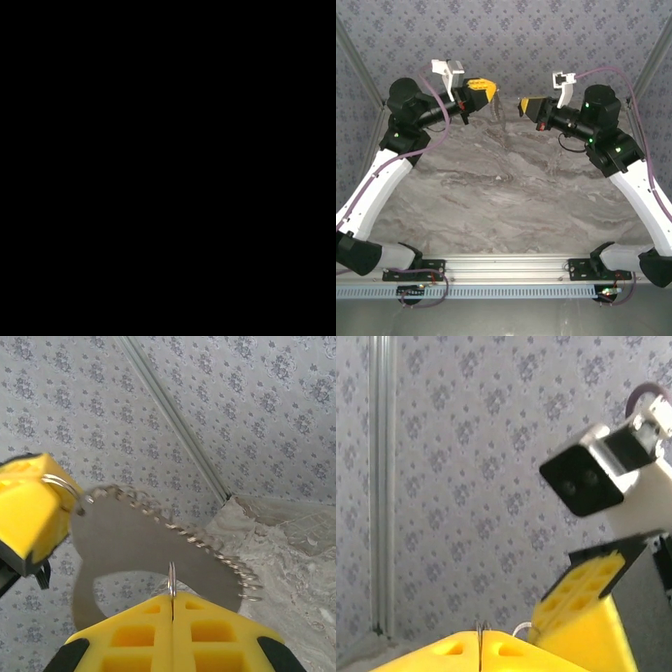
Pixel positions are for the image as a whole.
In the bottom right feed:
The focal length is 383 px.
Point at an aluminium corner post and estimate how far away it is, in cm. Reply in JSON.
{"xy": [382, 453], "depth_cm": 82.6}
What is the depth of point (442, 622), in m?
0.91
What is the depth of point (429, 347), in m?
0.75
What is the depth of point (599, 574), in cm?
18.1
